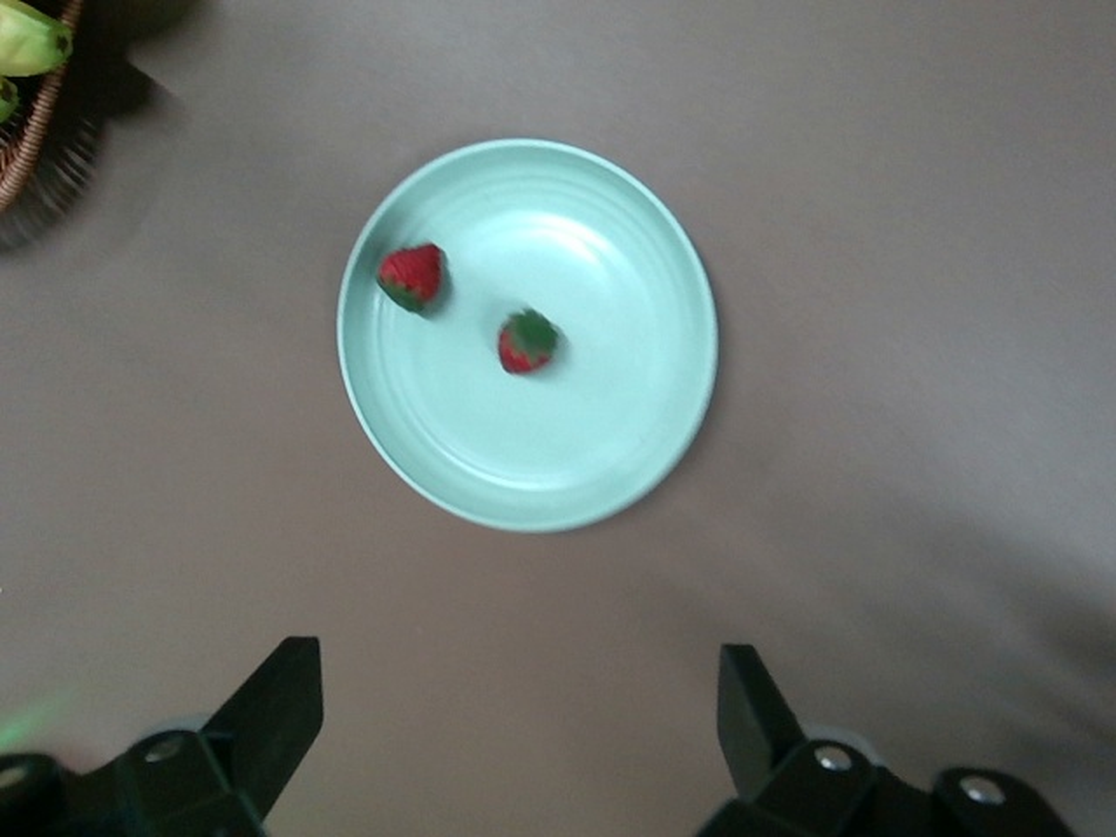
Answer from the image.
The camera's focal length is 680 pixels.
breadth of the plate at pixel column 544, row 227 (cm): 19.9
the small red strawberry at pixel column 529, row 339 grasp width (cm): 2.9
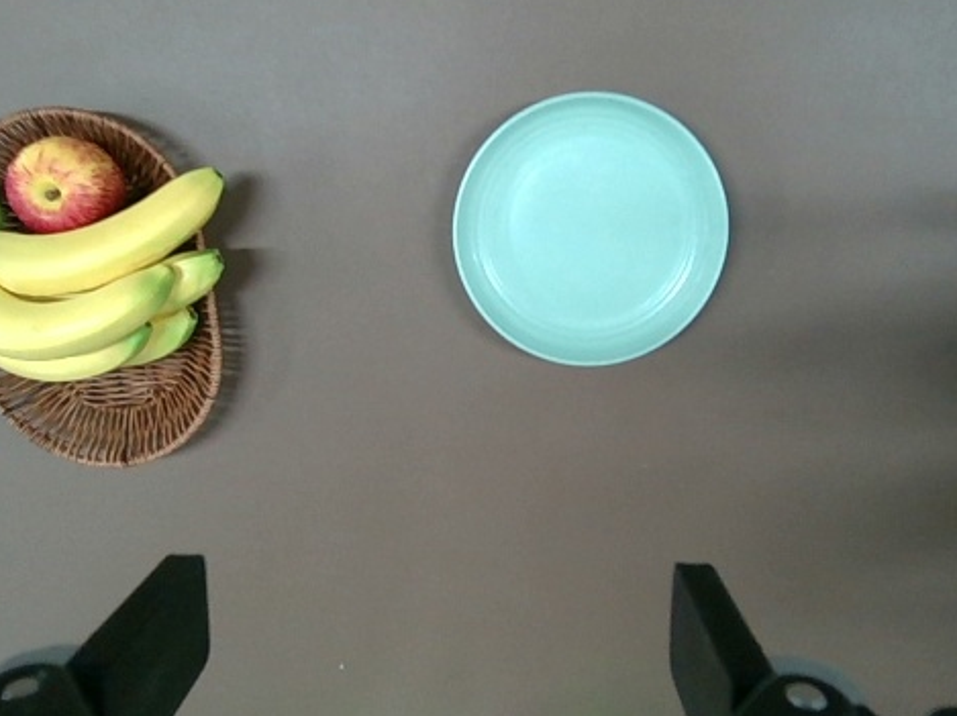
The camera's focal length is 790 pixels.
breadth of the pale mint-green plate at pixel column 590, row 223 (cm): 19.8
